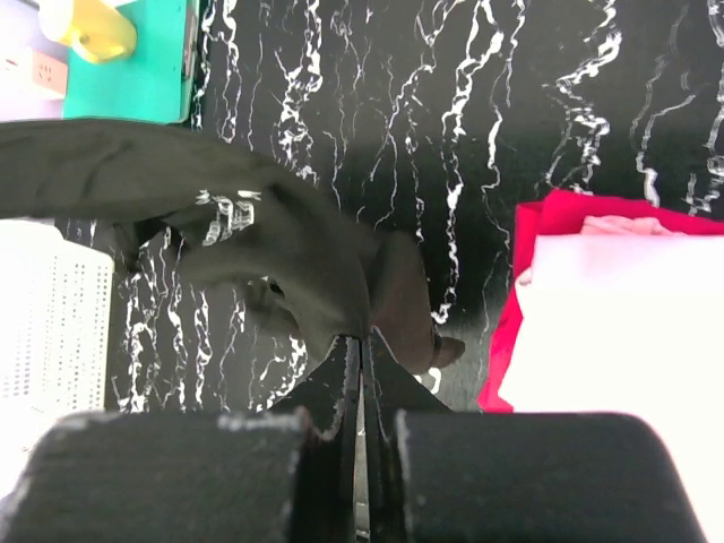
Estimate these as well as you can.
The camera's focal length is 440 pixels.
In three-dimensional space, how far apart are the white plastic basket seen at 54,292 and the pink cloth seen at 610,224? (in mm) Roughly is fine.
roughly 852 mm
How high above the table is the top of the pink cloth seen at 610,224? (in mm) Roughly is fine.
roughly 59 mm
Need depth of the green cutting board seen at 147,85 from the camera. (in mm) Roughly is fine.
roughly 670 mm
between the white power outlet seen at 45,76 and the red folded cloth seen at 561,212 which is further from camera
the white power outlet
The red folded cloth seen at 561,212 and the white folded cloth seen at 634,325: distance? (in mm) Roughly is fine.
roughly 108 mm
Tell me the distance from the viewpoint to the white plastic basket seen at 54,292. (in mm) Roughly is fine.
roughly 767 mm
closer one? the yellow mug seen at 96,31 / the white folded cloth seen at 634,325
the white folded cloth
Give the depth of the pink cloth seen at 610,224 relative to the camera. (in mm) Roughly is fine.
roughly 354 mm
